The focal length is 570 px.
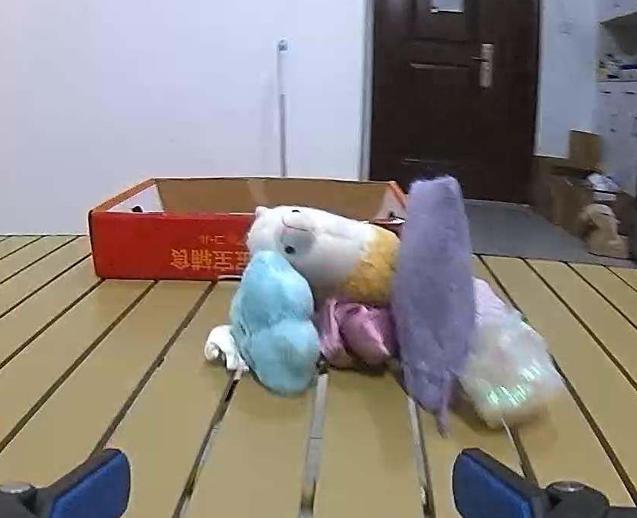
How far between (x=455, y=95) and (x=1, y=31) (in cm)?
310.3

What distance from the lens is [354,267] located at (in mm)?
402

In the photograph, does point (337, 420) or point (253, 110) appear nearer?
point (337, 420)

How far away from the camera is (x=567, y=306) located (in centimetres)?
54.6

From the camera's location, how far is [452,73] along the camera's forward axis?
12.926 feet

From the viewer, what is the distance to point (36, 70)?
1.817 m

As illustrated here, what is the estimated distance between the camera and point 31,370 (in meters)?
0.378

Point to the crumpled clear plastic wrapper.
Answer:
(509, 374)

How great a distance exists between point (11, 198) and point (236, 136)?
92.0cm

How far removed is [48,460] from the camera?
0.278 metres

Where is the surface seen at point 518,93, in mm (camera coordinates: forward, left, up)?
(3913, -1473, 1243)

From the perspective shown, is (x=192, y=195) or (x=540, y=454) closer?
(x=540, y=454)

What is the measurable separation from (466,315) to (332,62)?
154.8cm

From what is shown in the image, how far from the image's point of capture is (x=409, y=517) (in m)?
0.253

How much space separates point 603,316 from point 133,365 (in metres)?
0.444

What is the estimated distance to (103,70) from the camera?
180.0cm

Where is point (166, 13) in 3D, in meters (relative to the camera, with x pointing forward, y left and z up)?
(1.733, 0.493, 0.829)

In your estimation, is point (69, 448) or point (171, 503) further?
point (69, 448)
